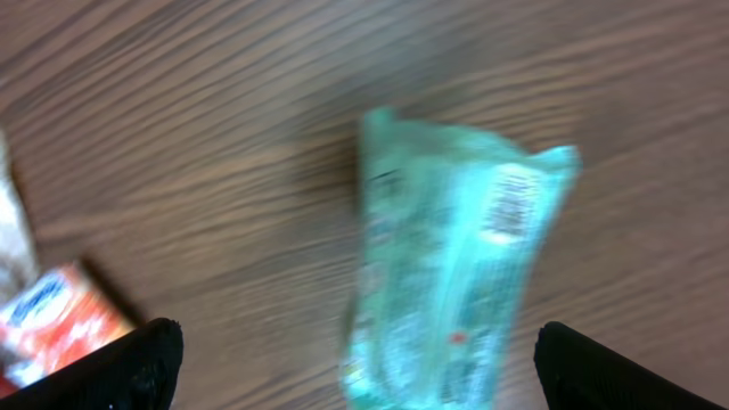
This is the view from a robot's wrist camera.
the barcode horizontal side vs hand: right
L/R of the red packet located at (62, 320) w.r.t. gripper: left
forward distance from fingertips along the gripper's pointing direction to the barcode: 53 mm
remaining end effector advance to the red packet located at (62, 320): 107 mm
